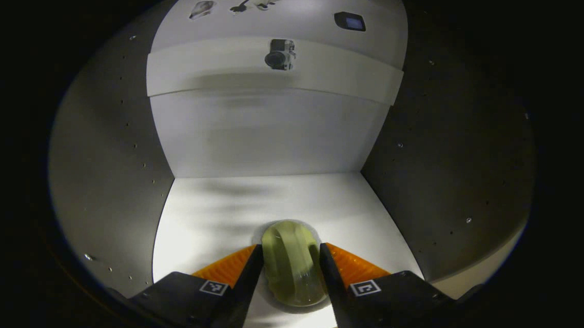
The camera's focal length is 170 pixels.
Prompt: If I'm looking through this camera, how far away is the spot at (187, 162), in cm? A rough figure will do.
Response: The spot at (187, 162) sits about 22 centimeters away.

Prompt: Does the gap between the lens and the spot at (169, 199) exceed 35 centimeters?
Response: no

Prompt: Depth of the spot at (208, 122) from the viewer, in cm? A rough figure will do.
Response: 19 centimeters from the camera.

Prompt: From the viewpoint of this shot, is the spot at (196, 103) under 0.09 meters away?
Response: no

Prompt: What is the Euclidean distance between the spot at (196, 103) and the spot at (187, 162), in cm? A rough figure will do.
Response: roughly 11 centimeters

